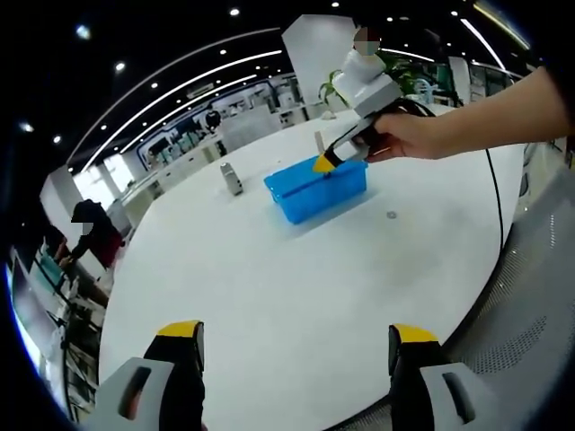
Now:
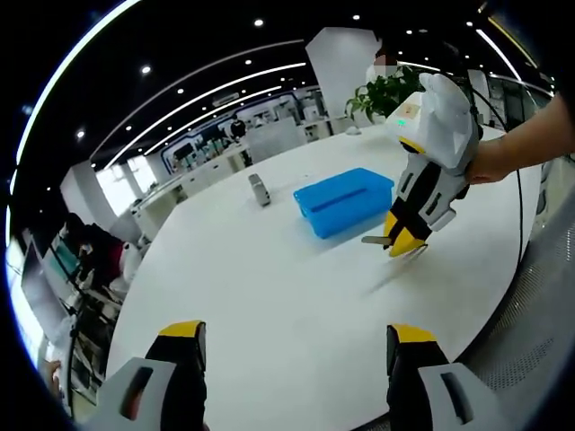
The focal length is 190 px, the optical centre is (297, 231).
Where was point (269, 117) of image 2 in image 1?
[245, 106]
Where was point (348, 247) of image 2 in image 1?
[321, 231]
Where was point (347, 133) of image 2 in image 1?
[322, 118]
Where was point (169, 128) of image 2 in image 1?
[144, 124]
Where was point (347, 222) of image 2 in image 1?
[320, 206]
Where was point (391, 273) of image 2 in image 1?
[367, 257]
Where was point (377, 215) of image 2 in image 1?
[351, 197]
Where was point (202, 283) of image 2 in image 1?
[178, 279]
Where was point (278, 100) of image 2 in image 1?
[254, 88]
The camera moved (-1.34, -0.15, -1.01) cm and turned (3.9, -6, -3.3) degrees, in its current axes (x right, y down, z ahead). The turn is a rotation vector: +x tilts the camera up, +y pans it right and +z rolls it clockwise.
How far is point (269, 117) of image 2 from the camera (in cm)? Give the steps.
Match in image 1: (245, 106)
Lens distortion: too large to triangulate
Depth ≈ 444.0 cm
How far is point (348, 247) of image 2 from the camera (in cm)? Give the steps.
Match in image 1: (321, 231)
Lens distortion: small
Without the rotation = (321, 231) rotated by (-3.9, 6, 3.3) degrees = (341, 246)
Disparity in x = 341 − 348 = -7 px, too small to triangulate
Depth ≈ 28.6 cm
